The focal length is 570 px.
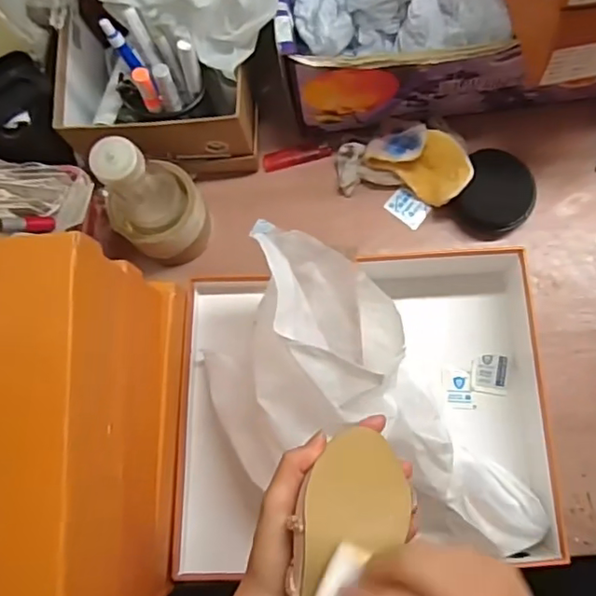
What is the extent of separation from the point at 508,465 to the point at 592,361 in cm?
14.4

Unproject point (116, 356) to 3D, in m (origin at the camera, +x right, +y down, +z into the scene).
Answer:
(-0.131, 0.043, 0.432)

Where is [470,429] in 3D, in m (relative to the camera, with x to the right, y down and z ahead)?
(0.179, 0.136, 0.577)

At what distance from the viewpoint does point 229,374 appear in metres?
0.582

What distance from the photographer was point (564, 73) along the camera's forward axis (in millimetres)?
485

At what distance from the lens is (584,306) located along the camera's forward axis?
601mm

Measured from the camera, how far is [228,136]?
24.03 inches

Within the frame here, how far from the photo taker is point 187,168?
2.110 feet

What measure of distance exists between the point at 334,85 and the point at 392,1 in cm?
10.2

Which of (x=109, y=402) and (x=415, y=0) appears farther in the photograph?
(x=415, y=0)

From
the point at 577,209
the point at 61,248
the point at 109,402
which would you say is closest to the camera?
the point at 61,248

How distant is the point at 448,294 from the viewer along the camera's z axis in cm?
61.5

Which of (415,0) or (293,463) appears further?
(415,0)

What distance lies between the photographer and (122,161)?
47.9 cm

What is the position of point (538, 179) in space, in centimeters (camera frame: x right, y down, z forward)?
(28.4, -13.9, 64.8)

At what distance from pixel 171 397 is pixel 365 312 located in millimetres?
201

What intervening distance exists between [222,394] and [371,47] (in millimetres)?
391

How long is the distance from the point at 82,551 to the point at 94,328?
139 mm

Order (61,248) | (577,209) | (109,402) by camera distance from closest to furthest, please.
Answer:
(61,248) → (109,402) → (577,209)

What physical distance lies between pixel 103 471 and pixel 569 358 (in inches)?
18.17

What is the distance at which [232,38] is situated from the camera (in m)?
0.558

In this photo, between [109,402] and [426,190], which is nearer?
[109,402]

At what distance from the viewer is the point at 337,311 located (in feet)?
1.762
